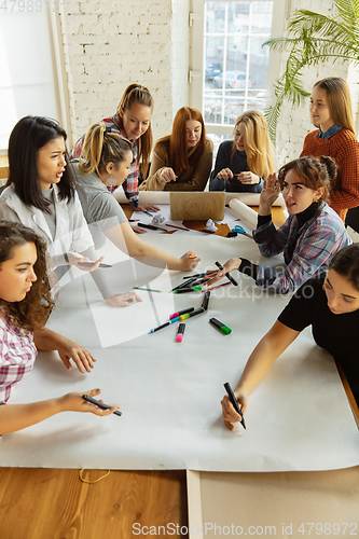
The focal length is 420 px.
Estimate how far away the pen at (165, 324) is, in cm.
127.0
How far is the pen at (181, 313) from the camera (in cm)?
131.9
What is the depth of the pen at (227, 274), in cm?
152.0
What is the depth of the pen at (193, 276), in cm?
153.5
